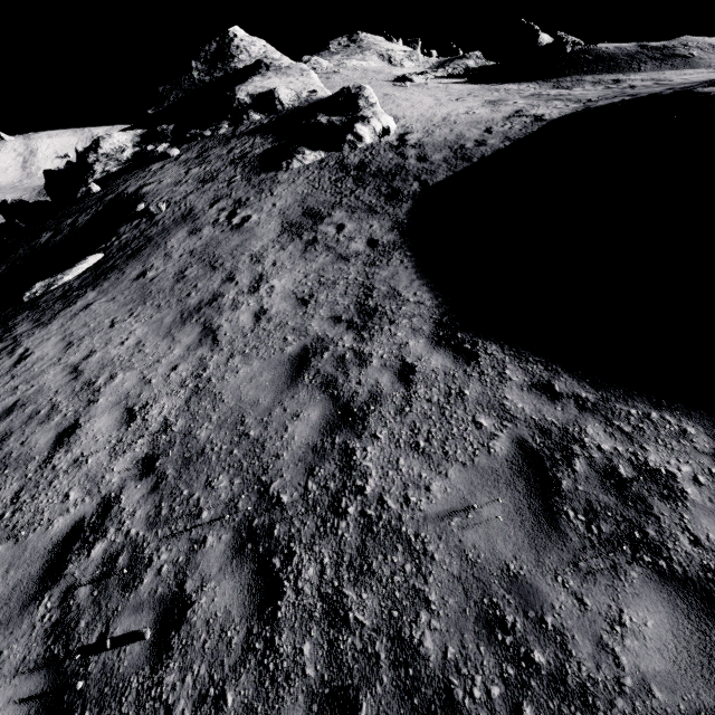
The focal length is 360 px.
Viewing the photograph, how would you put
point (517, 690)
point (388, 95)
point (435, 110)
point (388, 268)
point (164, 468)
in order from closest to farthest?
point (517, 690)
point (164, 468)
point (388, 268)
point (435, 110)
point (388, 95)

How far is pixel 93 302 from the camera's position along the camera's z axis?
10625 mm

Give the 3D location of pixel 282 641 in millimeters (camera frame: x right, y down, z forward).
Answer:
(-701, 2644, 3324)

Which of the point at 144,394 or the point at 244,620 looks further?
the point at 144,394

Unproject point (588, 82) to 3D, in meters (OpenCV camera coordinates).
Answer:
(18.40, -21.97, 28.52)

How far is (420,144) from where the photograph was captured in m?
17.1

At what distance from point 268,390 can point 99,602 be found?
327 centimetres

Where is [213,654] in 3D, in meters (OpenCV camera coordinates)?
(-1.35, 2.79, 3.37)

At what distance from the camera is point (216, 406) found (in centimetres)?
600

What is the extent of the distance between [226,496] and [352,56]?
57652 millimetres

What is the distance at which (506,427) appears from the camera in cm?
454

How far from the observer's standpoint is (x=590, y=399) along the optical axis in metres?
4.64

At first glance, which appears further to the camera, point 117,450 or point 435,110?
point 435,110

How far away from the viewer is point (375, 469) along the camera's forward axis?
173 inches

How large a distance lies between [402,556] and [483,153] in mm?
15603

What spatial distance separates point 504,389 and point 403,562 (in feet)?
8.85

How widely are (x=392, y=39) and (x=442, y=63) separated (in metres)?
12.0

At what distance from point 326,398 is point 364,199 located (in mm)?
10050

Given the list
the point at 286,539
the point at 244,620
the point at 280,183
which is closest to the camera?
the point at 244,620

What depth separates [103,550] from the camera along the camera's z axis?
4434 mm

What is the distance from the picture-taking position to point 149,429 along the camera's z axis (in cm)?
589

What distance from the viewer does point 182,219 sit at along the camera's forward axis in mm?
15148

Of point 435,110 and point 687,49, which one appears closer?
point 435,110
